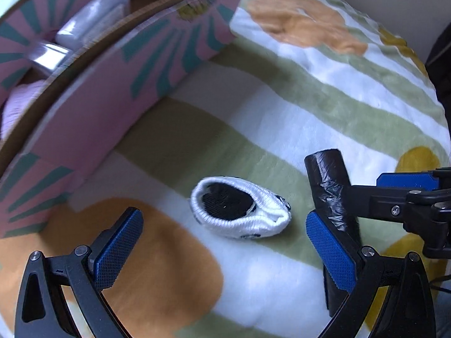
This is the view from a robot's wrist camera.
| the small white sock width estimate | 4cm. |
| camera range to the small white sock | 11cm. |
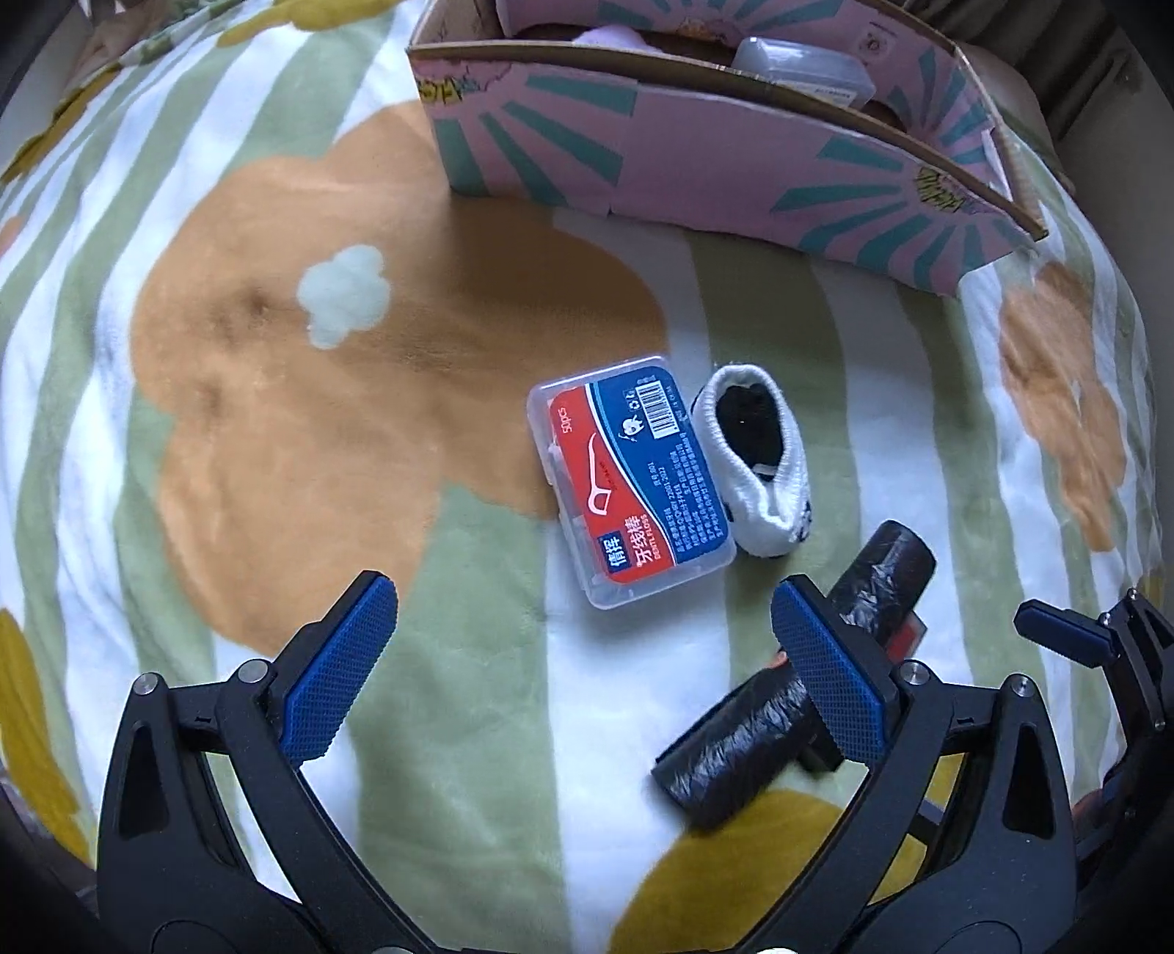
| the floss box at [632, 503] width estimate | 5cm. |
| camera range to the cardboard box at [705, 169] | 16cm. |
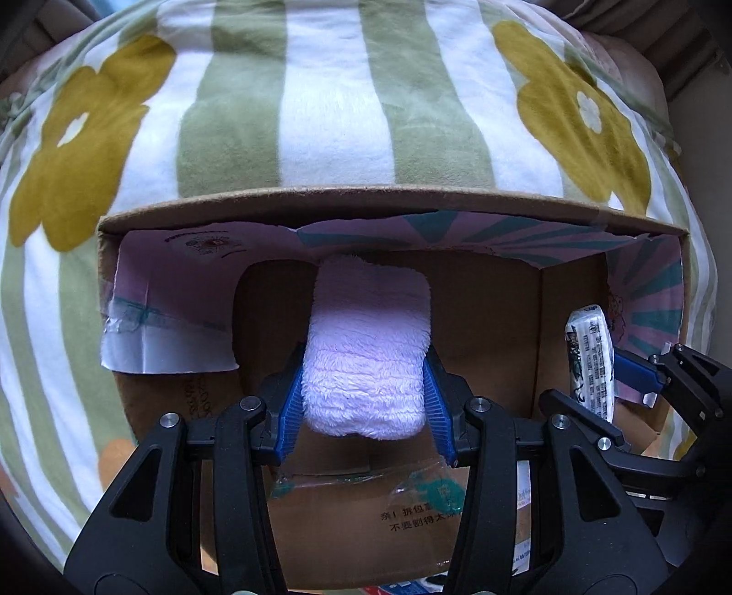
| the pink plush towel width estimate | 5cm. |
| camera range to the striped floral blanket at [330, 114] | 16cm. |
